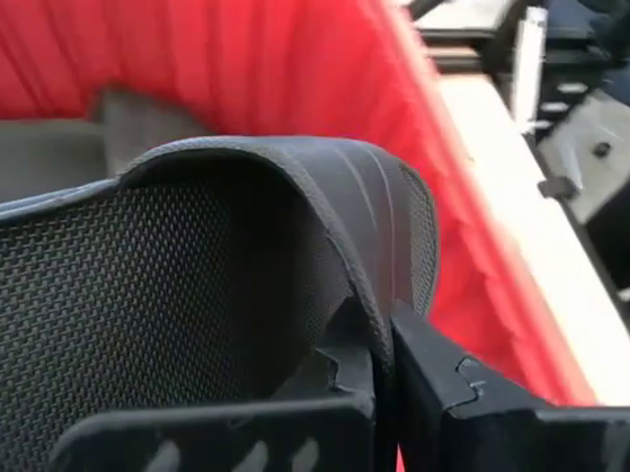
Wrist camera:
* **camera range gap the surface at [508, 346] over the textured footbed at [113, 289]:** 9.4 centimeters.
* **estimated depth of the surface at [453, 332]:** 24.9 centimeters.
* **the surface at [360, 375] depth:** 6.6 centimeters.
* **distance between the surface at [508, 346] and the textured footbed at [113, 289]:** 17.9 centimeters.
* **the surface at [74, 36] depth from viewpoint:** 28.0 centimeters.
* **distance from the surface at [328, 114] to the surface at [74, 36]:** 18.9 centimeters.
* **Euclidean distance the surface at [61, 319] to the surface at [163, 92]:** 27.0 centimeters.
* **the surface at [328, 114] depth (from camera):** 36.7 centimeters.
